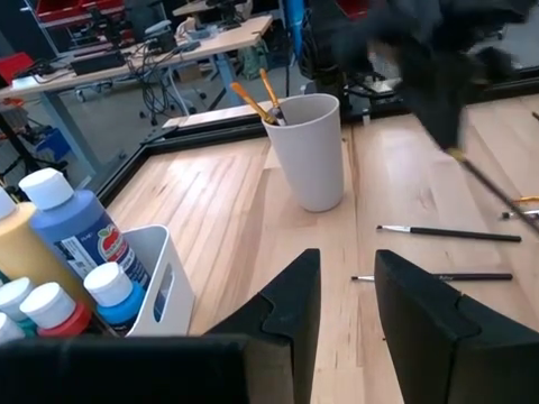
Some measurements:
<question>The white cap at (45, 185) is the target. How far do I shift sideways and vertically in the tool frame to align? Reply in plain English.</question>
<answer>The sideways and vertical offset from the gripper's axis to the white cap at (45, 185) is 8.2 inches left and 0.8 inches down.</answer>
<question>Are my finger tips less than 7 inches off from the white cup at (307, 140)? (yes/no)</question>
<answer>no</answer>
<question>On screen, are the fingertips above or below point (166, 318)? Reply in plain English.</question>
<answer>The fingertips appear above point (166, 318) in the photo.</answer>
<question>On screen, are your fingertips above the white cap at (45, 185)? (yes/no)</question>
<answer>No.</answer>
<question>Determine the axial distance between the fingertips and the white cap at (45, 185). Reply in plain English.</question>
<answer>Counting only the direction the gripper points, the white cap at (45, 185) is ahead of the jaw tips by 6.1 inches.</answer>
